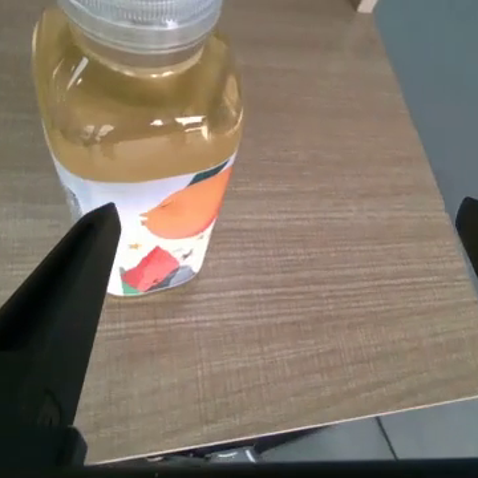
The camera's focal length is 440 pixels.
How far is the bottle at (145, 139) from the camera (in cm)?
13.1
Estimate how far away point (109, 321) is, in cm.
22.7
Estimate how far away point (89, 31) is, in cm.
9.8
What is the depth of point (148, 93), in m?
0.113
